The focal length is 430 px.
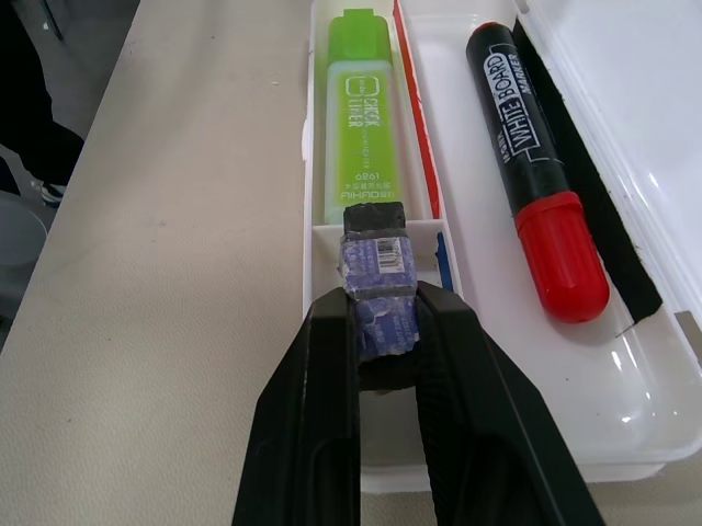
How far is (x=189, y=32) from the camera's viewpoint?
0.202 m

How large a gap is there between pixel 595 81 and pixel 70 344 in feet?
0.605

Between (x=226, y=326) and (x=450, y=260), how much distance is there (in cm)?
6.6

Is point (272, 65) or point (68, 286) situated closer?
point (68, 286)

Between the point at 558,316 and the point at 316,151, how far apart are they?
8.5cm

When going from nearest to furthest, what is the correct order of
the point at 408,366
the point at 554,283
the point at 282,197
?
1. the point at 408,366
2. the point at 554,283
3. the point at 282,197

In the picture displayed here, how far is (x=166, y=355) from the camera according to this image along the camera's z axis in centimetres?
12.0

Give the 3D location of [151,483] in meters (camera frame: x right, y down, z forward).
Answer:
(-0.047, 0.054, 0.103)

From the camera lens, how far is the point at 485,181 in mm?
146

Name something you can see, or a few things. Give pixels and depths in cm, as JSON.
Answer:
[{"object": "green marker", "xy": [362, 110], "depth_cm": 13.9}, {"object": "small blue-wrapped block", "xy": [376, 263], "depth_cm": 9.2}]

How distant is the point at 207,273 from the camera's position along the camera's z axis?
133mm

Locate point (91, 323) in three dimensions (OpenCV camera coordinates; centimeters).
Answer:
(-7.6, 1.9, 12.7)

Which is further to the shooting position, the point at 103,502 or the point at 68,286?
the point at 68,286

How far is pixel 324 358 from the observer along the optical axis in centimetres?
6.8

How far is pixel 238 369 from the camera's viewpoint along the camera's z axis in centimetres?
11.6

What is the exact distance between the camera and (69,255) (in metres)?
0.140

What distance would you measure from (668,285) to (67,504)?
16.0cm

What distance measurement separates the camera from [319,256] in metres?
0.121
